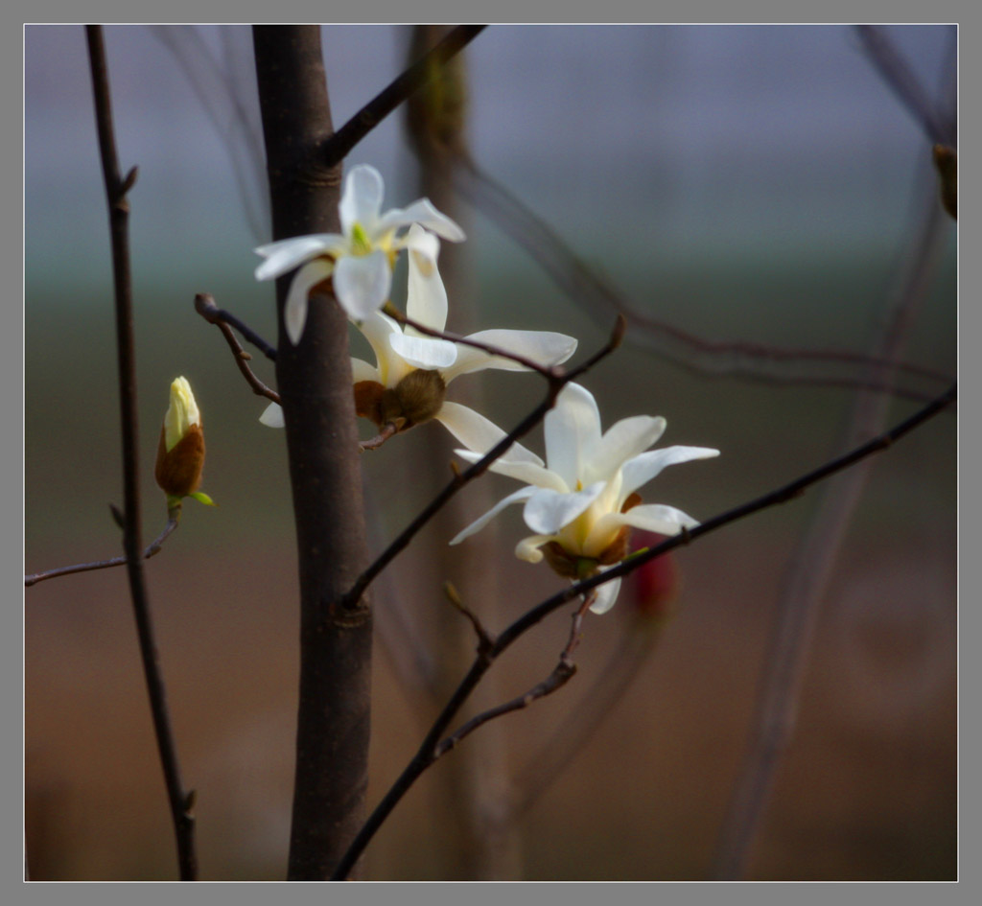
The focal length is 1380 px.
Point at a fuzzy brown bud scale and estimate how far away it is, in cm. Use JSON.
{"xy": [590, 564], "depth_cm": 38.6}
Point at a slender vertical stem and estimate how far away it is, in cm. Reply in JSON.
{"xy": [132, 461], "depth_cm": 35.9}
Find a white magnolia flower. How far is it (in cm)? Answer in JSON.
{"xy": [433, 359], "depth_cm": 37.8}
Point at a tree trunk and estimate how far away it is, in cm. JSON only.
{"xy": [318, 467], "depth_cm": 37.6}
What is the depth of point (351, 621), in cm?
37.6
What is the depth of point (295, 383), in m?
0.374
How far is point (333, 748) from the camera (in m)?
0.378
